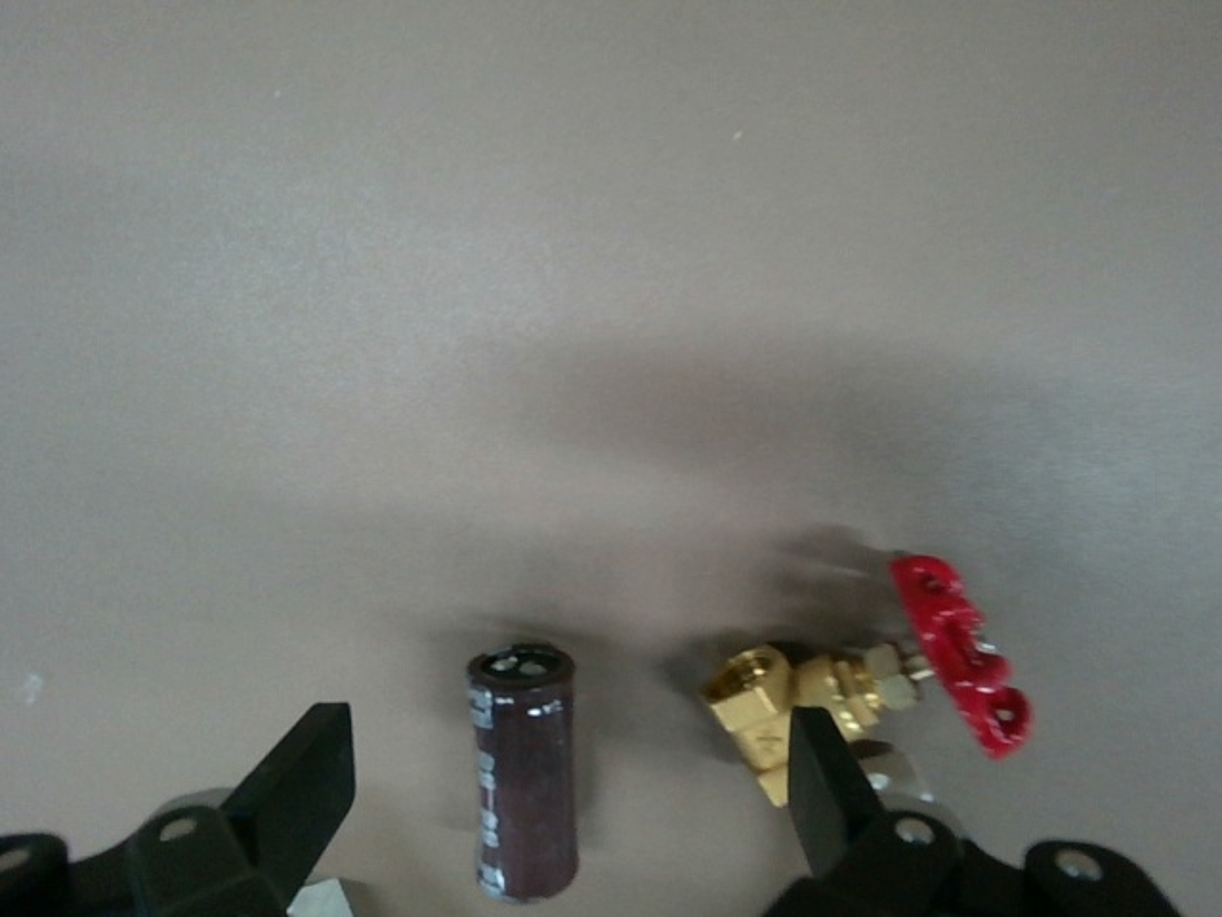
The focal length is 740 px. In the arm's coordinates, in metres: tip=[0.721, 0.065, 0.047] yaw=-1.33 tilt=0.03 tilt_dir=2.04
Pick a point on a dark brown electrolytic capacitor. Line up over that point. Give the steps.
Dark brown electrolytic capacitor: at (520, 686)
Spot straight below the gripper: (587, 665)
Gap right in the picture: about -0.014 m
Gap up in the picture: about 0.005 m, ignoring height (the point only appears below the landing spot because of the viewpoint)
Picture right, in the arm's axes = (cos(yaw), sin(yaw)) = (cos(-1.33), sin(-1.33)) = (0.238, -0.971)
Picture up, in the arm's axes = (-sin(yaw), cos(yaw)) = (0.971, 0.238)
Move = gap right * picture right + gap up * picture up = -0.014 * (0.238, -0.971) + 0.005 * (0.971, 0.238) = (0.002, 0.015) m
New position = tip + move = (0.721, 0.065) + (0.002, 0.015) = (0.723, 0.080) m
Distance to move = sqrt(0.002^2 + 0.015^2) = 0.015 m
Already lined up (within 0.02 m)? 0.015 < 0.02, so yes
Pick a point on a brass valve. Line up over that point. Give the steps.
Brass valve: at (753, 696)
Spot straight below the gripper: (587, 665)
Gap right in the picture: about 0.044 m
Gap up in the picture: about 0.000 m
Picture right, in the arm's axes = (cos(yaw), sin(yaw)) = (cos(-1.33), sin(-1.33)) = (0.238, -0.971)
Picture up, in the arm's axes = (-sin(yaw), cos(yaw)) = (0.971, 0.238)
Move = gap right * picture right + gap up * picture up = 0.044 * (0.238, -0.971) + 0.000 * (0.971, 0.238) = (0.010, -0.043) m
New position = tip + move = (0.721, 0.065) + (0.010, -0.043) = (0.731, 0.022) m
Distance to move = sqrt(0.010^2 + (-0.043)^2) = 0.044 m
Already lined up (within 0.02 m)? 0.044 >= 0.02, so no
